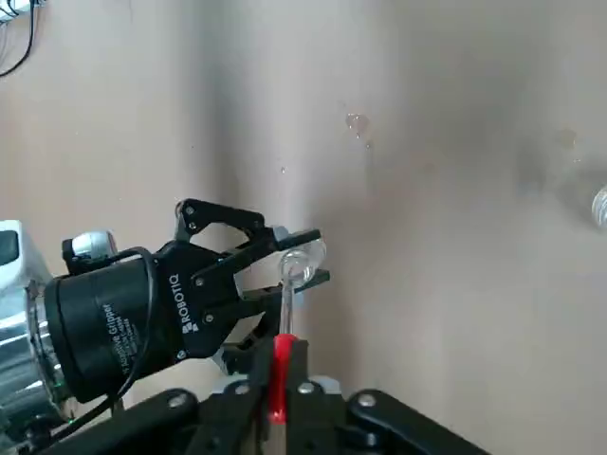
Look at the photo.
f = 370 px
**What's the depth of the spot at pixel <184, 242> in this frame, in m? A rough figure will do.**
0.25 m

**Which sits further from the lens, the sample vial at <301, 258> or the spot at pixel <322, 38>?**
The spot at pixel <322, 38>

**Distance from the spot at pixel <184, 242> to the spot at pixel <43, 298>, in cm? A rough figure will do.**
8 cm

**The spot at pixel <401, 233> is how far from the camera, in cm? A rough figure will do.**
45 cm

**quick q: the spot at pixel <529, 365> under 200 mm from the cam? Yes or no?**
No

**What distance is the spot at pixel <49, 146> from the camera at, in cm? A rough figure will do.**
81 cm

